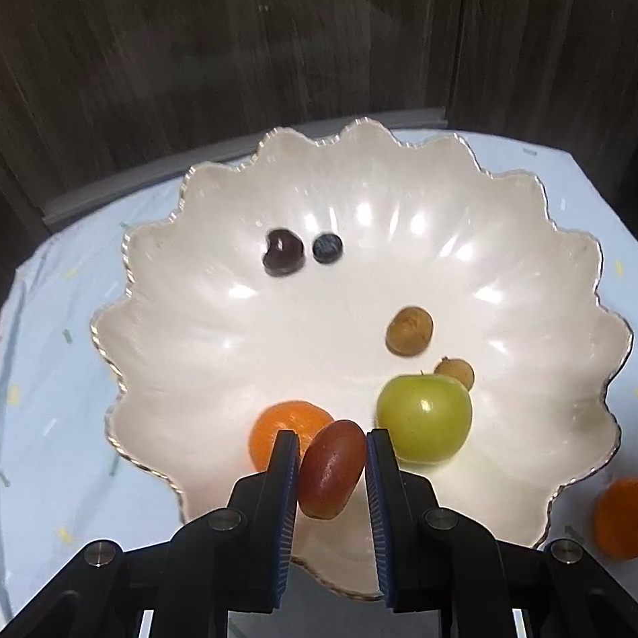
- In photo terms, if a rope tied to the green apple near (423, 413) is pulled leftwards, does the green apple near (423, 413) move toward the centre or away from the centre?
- Toward the centre.
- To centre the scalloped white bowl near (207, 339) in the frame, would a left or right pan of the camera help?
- Left.
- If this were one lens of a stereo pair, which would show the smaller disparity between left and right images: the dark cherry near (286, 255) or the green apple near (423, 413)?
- The dark cherry.
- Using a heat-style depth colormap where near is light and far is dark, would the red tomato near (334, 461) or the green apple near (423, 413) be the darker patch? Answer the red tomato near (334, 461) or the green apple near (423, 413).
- The green apple.
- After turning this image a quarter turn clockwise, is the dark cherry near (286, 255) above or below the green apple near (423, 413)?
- Above.
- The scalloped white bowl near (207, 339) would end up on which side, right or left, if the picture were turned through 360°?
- Left.
